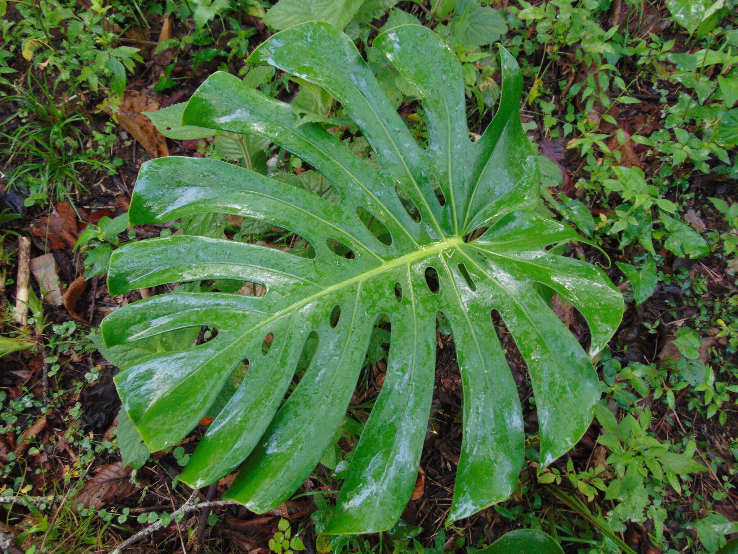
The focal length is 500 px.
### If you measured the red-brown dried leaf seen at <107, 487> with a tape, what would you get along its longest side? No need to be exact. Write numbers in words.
seven centimetres

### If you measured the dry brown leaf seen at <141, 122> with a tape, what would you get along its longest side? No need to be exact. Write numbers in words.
eleven centimetres

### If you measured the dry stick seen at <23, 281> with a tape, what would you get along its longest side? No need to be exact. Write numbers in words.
twelve centimetres

